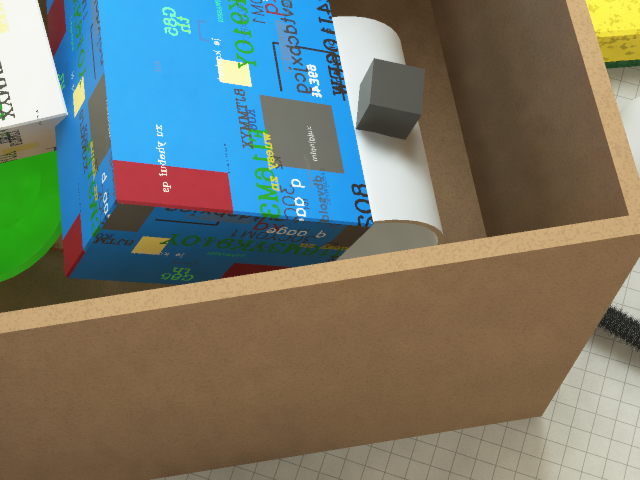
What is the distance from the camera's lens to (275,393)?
17.55 inches

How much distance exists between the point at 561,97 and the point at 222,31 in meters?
0.123

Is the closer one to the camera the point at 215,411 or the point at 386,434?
the point at 215,411

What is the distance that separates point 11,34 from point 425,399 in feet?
0.738

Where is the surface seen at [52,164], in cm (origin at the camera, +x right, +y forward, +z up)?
(-12.5, 53.8, 3.5)

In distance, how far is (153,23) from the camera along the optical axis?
1.287 ft

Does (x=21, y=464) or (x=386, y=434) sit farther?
(x=386, y=434)

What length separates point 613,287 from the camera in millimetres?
394

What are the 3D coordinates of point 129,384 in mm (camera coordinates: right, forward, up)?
(-67, 406, -51)

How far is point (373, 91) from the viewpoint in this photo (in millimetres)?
512

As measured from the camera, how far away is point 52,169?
0.539 meters

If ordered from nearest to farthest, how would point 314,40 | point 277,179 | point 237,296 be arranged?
point 237,296 → point 277,179 → point 314,40

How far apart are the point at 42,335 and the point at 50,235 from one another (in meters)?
0.176

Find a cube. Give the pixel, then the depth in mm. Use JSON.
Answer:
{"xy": [390, 99], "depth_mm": 512}

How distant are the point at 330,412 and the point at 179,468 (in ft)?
0.299

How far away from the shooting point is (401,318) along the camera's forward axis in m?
0.388

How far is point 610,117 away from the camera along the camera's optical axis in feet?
1.204

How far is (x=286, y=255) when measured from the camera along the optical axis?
406mm
